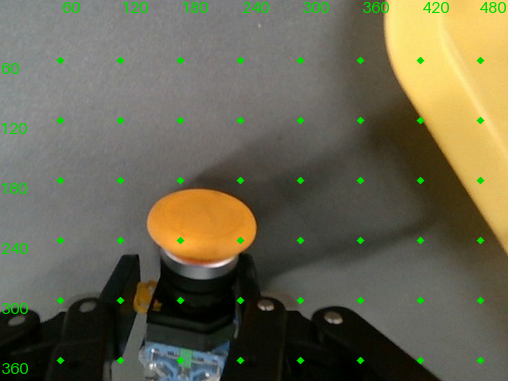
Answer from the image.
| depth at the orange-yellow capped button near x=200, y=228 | 5 in |
